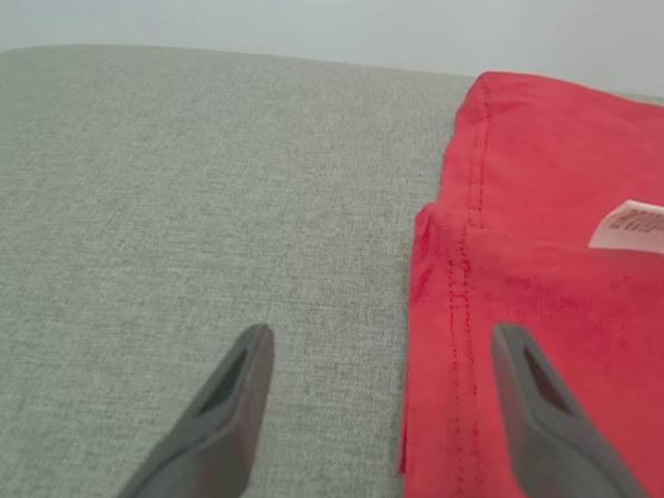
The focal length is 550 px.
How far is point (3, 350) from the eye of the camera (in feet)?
0.54

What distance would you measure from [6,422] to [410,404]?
4.30 inches

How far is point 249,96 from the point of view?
1.019 ft

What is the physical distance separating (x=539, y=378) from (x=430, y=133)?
204 mm

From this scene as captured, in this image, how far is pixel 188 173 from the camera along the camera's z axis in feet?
0.78

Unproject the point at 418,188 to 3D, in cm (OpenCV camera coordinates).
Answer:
(3.7, -2.5, 23.1)

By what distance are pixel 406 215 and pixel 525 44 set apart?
395 millimetres

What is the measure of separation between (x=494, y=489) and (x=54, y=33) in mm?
623

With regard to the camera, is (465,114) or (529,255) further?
(465,114)

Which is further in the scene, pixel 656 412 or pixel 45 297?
pixel 45 297

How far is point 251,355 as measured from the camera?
98 mm

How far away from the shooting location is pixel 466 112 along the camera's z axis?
0.902 feet

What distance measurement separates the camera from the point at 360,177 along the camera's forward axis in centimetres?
23.7

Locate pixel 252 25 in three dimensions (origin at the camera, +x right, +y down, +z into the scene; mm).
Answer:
(-74, -212, 558)

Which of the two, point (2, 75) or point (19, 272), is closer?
point (19, 272)

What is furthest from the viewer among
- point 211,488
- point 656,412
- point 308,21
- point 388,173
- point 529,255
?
point 308,21

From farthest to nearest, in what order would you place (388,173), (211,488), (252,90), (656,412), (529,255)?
(252,90), (388,173), (529,255), (656,412), (211,488)

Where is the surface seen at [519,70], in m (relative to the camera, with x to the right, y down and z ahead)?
(0.184, -0.173, 0.541)

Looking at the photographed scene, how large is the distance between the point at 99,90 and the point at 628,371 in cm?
30.2

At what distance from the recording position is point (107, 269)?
0.627ft

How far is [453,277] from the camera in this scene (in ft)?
0.58

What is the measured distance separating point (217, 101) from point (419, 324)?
0.632 feet

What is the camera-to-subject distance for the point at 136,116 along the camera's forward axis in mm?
289
